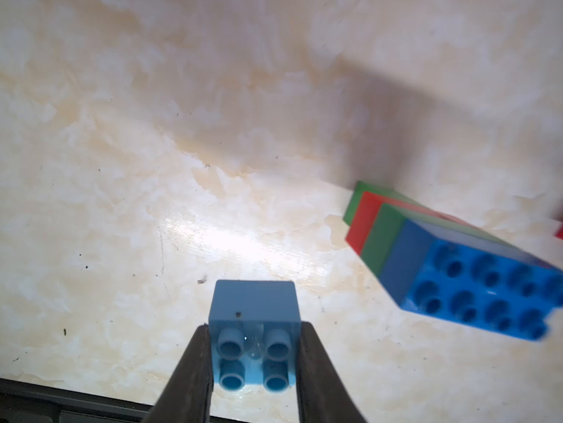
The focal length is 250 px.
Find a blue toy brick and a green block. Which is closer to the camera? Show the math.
Blue toy brick: at (255, 317), depth ~ 8.5 cm
Green block: at (392, 215), depth ~ 11.6 cm
Comparison: 8.5 < 11.6
Closer: blue toy brick
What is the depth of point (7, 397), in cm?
22.6
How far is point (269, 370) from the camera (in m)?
0.076
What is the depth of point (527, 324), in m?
0.100
